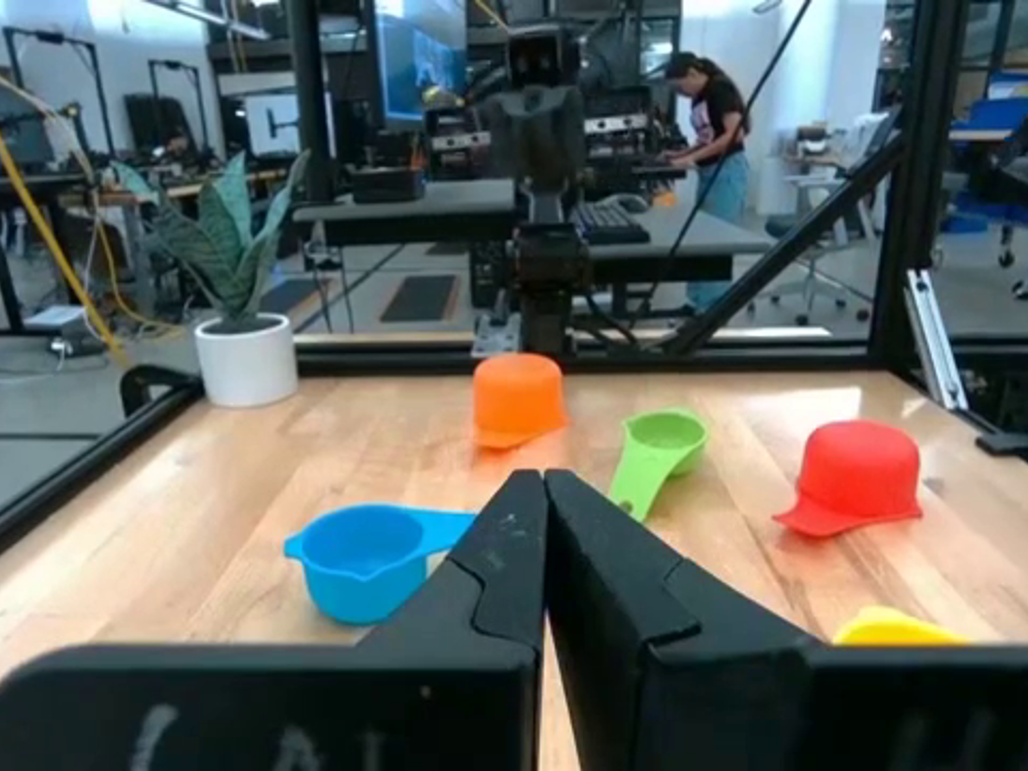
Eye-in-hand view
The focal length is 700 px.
If the red cup at <862, 461> should be pushed away from the orange cup at <519, 378>, do the fingers go on its left or right side in the camera image?
Left.

To increase the gap between the light blue cup at <360, 549> and the orange cup at <519, 378> by moving only the light blue cup at <360, 549>, do I sweep it left or right in the image?
Left.

Would the light blue cup at <360, 549> have to shift left in the image to move horizontally toward the red cup at <862, 461>?
No.

